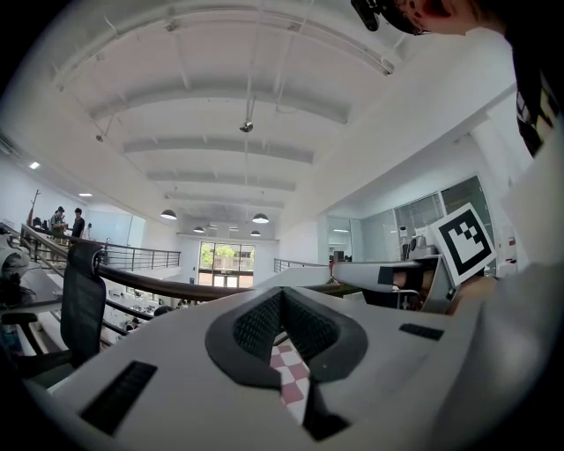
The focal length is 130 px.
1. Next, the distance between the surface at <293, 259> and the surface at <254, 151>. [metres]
~4.21 metres
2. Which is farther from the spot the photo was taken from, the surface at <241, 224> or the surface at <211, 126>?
The surface at <241, 224>, it's more distant.
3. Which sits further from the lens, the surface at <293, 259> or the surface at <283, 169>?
It would be the surface at <293, 259>.
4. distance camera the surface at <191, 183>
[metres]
Somewhere near 4.61 metres.
